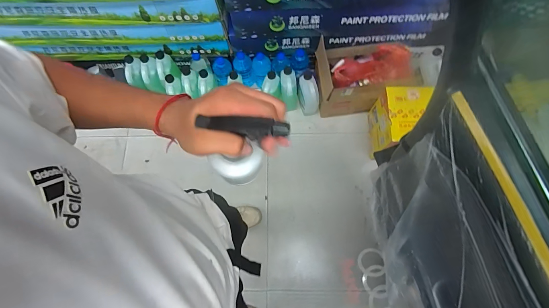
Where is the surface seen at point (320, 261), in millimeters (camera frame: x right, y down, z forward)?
(224, 522, 1354)

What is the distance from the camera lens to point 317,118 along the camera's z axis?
151.6 centimetres

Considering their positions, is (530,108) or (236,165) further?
(530,108)

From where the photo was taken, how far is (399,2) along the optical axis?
1.15 meters

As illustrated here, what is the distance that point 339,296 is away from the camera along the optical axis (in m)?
1.28

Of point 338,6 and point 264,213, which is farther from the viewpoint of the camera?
point 264,213

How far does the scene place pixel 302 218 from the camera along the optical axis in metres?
1.48

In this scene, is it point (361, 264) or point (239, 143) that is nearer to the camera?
point (239, 143)

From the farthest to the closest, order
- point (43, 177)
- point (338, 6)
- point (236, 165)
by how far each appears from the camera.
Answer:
point (338, 6)
point (236, 165)
point (43, 177)

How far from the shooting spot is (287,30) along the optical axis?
1.29m

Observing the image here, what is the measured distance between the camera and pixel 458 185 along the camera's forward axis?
524 mm

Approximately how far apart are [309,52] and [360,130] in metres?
0.49

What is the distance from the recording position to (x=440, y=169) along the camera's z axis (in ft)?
1.81

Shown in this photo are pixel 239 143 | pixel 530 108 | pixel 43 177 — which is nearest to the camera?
pixel 43 177

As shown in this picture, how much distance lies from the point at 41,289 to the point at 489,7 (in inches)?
64.59

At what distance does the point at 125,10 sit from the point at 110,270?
129.2cm

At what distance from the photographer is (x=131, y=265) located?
0.24m

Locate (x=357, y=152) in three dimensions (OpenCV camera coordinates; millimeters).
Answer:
(440, -5, 1476)

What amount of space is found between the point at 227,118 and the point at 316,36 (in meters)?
1.21

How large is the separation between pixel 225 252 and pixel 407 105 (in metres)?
1.08

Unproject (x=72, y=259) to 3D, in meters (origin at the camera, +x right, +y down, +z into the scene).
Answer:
(-0.144, 0.075, 0.198)

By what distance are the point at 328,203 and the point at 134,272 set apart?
4.282ft

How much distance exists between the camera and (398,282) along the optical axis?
30.13 inches
